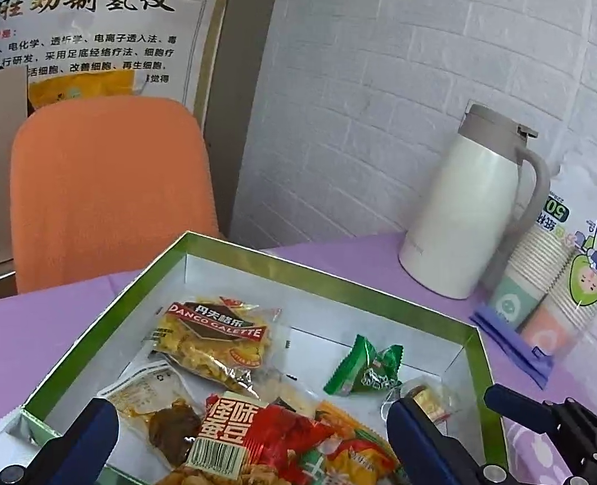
(1) How do the spot at pixel [425, 153] and the spot at pixel [165, 351] compare, which is closer to the camera?
Solution: the spot at pixel [165, 351]
(2) From this vantage point, how far off is the spot at pixel [147, 114]?
Solution: 20.7 inches
(3) depth check: the spot at pixel [498, 332] vs the spot at pixel [207, 224], which is farther
Solution: the spot at pixel [207, 224]
(4) Tell me how far into the scene the spot at pixel [49, 193] sits, measured from the camera.
Solution: 17.0 inches
(5) Is the spot at pixel [508, 327] less than 10 inches from the camera? Reply YES or NO.
Solution: NO
(6) From the spot at pixel [49, 193], how far is the spot at pixel [498, 332]?
Solution: 26.6 inches
